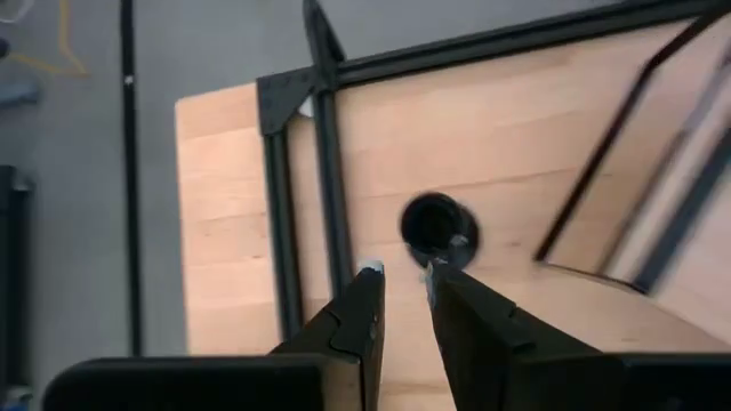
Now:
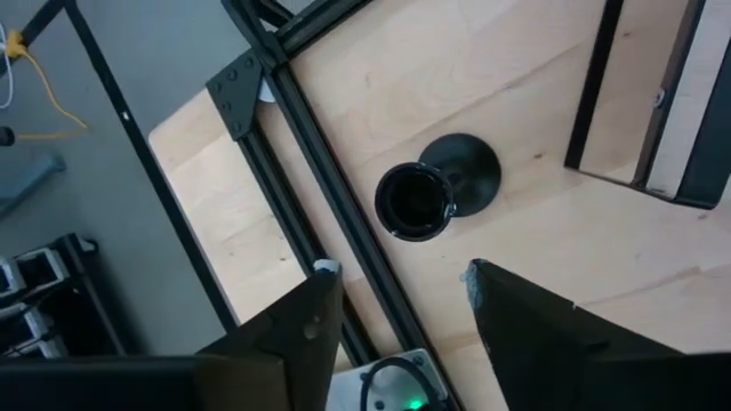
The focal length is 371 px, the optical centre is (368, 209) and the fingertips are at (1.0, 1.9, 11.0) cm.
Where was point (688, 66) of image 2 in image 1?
[645, 206]
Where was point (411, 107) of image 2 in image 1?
[423, 167]
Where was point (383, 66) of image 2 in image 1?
[413, 125]
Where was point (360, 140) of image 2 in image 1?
[368, 178]
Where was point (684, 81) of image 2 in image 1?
[640, 215]
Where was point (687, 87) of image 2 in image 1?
[641, 220]
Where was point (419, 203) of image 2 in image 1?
[429, 233]
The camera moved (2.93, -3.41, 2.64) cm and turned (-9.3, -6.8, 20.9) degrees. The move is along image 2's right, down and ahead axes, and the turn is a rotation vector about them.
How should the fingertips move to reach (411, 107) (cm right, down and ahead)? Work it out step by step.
Same point in image 1: (423, 167)
Lens distortion: small
Without the rotation = (423, 167) rotated by (9.3, 6.8, -20.9) degrees = (440, 77)
Parallax in y = 77 - 107 = -30 px
Pixels from centre = 77 - 209 = -132 px
Depth = (focal length × move down - pixels from centre × move ahead) / parallax = (371 × (-3.41) - (-132) × 2.64) / (-30) = (-1265.11 - (-348.48)) / (-30) = -916.63 / (-30) = 30.6 cm
Right of the camera = (x - centre x) × depth / focal length = (411 - 368) × 30.6 / 371 = 3.5 cm
Down from the camera = (y - centre y) × depth / focal length = (107 - 209) × 30.6 / 371 = -8.4 cm
From the fingertips = (right, down, depth) - fingertips = (3.5, -8.4, 30.6) - (1.0, 1.9, 11.0) = (2.5, -10.3, 19.6) cm
Between the fingers? no
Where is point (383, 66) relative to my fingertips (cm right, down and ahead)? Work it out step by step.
Same point in image 1: (413, 125)
Lens distortion: small
Without the rotation = (413, 125) rotated by (9.3, 6.8, -20.9) degrees = (414, 38)
Parallax in x = 414 - 383 = 31 px
Pixels from centre = 414 - 368 = 46 px
Depth = (focal length × move right - pixels from centre × move ahead) / parallax = (371 × 2.93 - 46 × 2.64) / 31 = (1087.03 - 121.44) / 31 = 965.59 / 31 = 31.1 cm
Right of the camera = (x - centre x) × depth / focal length = (383 - 368) × 31.1 / 371 = 1.3 cm
Down from the camera = (y - centre y) × depth / focal length = (66 - 209) × 31.1 / 371 = -12.0 cm
From the fingertips = (right, down, depth) - fingertips = (1.3, -12.0, 31.1) - (1.0, 1.9, 11.0) = (0.3, -13.9, 20.1) cm
Between the fingers? no
